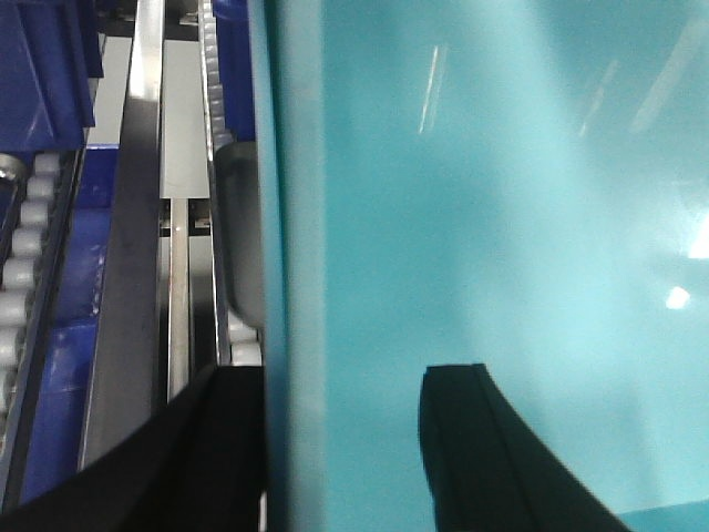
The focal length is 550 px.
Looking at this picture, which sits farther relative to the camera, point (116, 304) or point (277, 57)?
point (116, 304)

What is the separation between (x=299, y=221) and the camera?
0.422 feet

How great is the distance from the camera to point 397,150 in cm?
21.6

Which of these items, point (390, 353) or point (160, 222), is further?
point (160, 222)

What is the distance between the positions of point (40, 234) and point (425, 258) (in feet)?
1.347

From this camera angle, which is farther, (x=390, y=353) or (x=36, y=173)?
(x=36, y=173)

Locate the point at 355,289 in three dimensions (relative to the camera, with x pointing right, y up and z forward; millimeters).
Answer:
(5, -19, 218)

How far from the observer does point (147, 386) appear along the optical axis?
36.1 cm

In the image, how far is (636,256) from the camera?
0.678 ft

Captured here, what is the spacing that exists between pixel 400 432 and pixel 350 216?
0.087 metres

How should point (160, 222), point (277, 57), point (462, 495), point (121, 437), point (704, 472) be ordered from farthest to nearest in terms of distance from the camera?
point (160, 222), point (121, 437), point (704, 472), point (277, 57), point (462, 495)

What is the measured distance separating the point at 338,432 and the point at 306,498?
11.9cm

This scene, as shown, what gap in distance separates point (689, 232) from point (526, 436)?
16.4 centimetres

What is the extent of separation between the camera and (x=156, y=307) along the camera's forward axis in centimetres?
40.9

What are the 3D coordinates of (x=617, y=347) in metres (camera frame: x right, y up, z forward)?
(0.103, -0.039, 0.205)

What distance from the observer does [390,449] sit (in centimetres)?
21.2

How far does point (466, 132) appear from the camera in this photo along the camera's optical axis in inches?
8.27

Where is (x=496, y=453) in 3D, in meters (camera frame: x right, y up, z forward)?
(0.023, -0.031, 0.082)

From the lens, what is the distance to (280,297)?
0.118 meters

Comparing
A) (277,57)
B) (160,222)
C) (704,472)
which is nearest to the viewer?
(277,57)

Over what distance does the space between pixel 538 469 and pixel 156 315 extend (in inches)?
14.38

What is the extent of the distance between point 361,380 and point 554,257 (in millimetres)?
87

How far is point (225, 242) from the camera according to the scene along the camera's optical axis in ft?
1.652
